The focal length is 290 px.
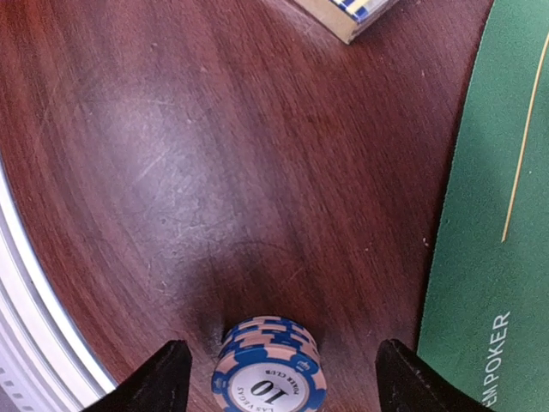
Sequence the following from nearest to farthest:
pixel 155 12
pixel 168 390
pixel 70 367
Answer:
1. pixel 168 390
2. pixel 155 12
3. pixel 70 367

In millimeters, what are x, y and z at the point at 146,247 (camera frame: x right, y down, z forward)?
(-51, 17, 103)

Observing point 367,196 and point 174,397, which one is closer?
point 174,397

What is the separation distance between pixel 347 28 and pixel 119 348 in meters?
0.160

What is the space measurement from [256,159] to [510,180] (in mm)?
106

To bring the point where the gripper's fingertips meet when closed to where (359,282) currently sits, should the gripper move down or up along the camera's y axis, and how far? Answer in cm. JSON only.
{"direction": "up", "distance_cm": 2.5}

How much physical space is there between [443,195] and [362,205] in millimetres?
33

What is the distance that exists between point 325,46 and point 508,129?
83 millimetres

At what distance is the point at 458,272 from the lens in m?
0.101

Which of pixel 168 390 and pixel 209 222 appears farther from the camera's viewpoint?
pixel 209 222

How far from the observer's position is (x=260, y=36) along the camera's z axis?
0.093 m

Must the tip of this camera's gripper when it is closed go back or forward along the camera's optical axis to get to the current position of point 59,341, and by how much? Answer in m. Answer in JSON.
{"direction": "forward", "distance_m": 0.018}

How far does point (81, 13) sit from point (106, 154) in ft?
0.233

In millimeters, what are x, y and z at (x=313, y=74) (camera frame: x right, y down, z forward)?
(12, -45, 94)

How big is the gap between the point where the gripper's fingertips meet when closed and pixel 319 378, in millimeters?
15

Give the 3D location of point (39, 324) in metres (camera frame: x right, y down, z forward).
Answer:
(-0.128, 0.064, 0.109)

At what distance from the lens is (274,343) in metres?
0.086

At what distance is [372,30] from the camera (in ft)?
0.301

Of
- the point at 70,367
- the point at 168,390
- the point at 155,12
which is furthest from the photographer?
the point at 70,367

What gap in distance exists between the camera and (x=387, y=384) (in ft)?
0.257

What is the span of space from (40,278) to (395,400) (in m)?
0.160

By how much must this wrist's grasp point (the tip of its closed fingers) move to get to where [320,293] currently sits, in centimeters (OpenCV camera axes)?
(1.4, -2.1, 1.2)

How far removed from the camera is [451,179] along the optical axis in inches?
3.79

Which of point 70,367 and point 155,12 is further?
point 70,367

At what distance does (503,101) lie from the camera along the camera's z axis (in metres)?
0.091

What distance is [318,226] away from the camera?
101 mm

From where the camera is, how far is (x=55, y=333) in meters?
0.110
